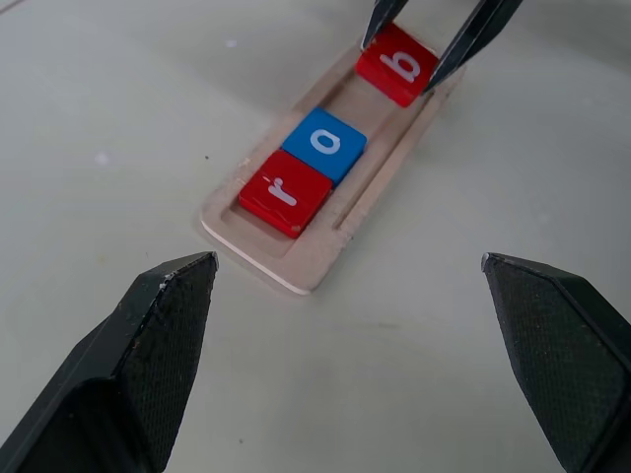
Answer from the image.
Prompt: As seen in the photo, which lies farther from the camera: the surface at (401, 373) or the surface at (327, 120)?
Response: Looks like the surface at (327, 120).

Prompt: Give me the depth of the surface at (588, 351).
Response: It's about 65 mm away.

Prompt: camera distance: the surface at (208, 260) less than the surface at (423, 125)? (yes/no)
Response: yes

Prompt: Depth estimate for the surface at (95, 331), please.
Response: Maybe 65 mm.

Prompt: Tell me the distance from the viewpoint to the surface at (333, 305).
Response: 160 mm, roughly.

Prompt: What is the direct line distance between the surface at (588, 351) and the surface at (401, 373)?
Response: Roughly 90 mm.

